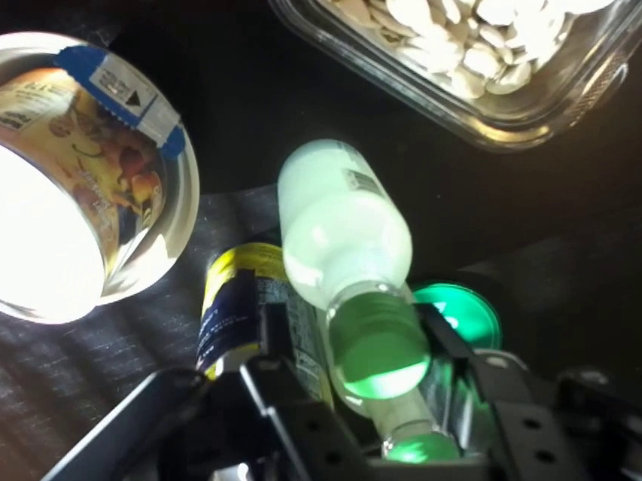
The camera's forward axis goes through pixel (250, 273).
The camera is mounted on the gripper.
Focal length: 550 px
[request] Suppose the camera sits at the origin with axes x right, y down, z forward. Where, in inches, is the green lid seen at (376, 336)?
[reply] (1.3, 0.6, 5.7)
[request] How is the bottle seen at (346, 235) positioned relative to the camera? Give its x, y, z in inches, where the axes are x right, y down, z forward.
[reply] (1.2, -0.5, 7.1)
